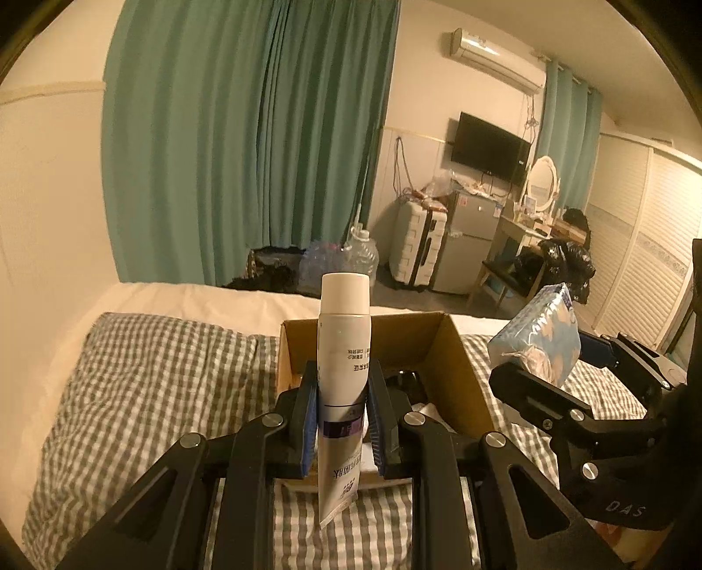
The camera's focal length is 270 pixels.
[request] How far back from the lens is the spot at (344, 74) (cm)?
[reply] That's 151.6 centimetres.
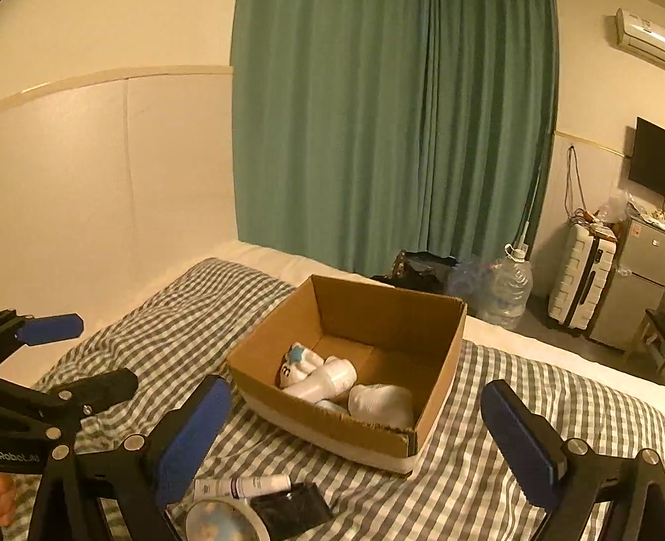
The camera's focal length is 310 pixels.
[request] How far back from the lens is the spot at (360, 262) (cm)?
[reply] That's 179.9 centimetres.
